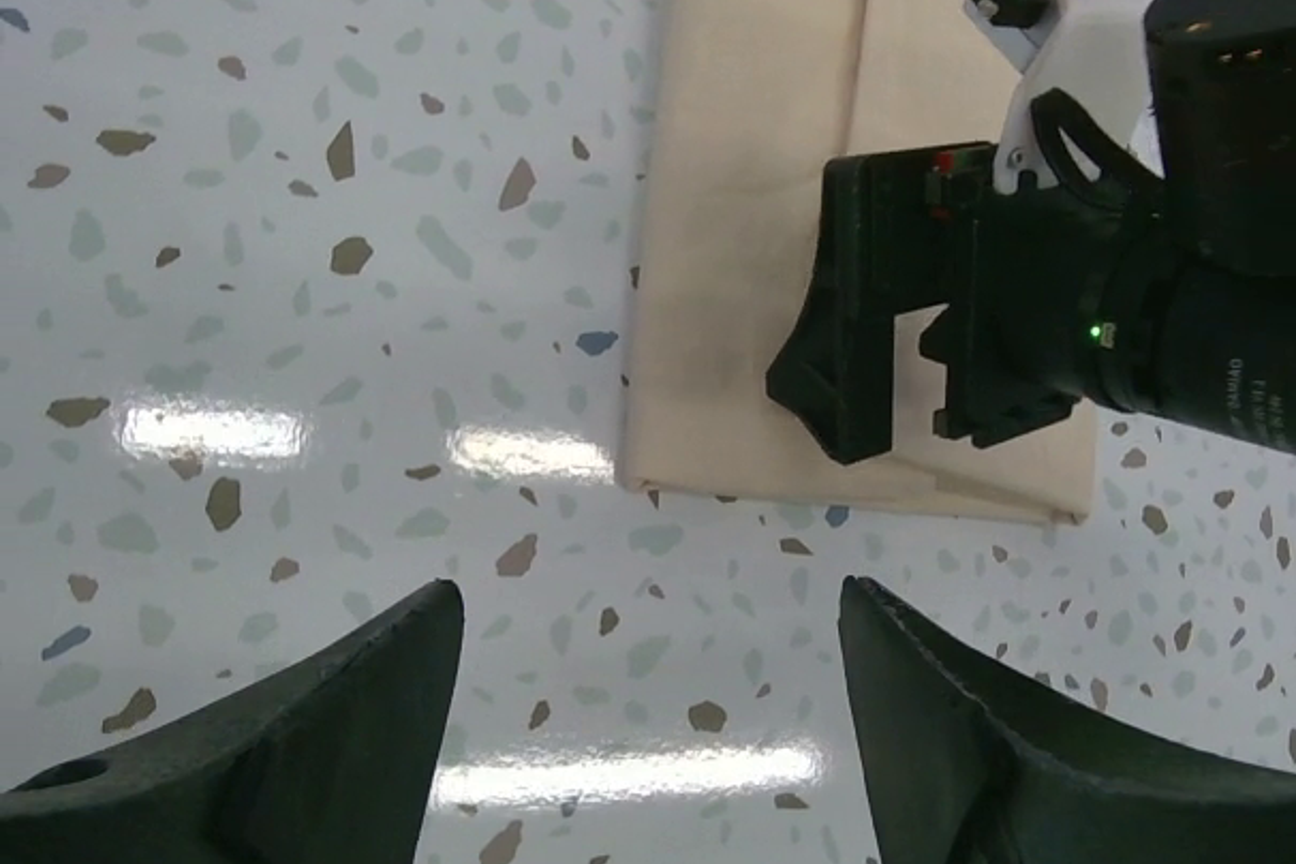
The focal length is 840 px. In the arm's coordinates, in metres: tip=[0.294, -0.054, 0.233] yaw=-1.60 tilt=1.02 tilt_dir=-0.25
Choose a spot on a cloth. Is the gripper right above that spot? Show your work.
Cloth: pixel (820, 45)
Spot straight below the gripper: (497, 573)
Offset right in the picture ≈ 0.141 m
Offset up in the picture ≈ 0.256 m
Picture right, in the arm's axes = (cos(yaw), sin(yaw)) = (cos(-1.60), sin(-1.60)) = (-0.029, -1.000)
Picture up, in the arm's axes = (-sin(yaw), cos(yaw)) = (1.000, -0.029)
Move = offset right * picture right + offset up * picture up = 0.141 * (-0.029, -1.000) + 0.256 * (1.000, -0.029) = (0.252, -0.148) m
New position = tip + move = (0.294, -0.054) + (0.252, -0.148) = (0.546, -0.202) m
Length of the move = sqrt(0.252^2 + (-0.148)^2) = 0.292 m
Lined up (within 0.02 m)? 0.292 >= 0.02, so no
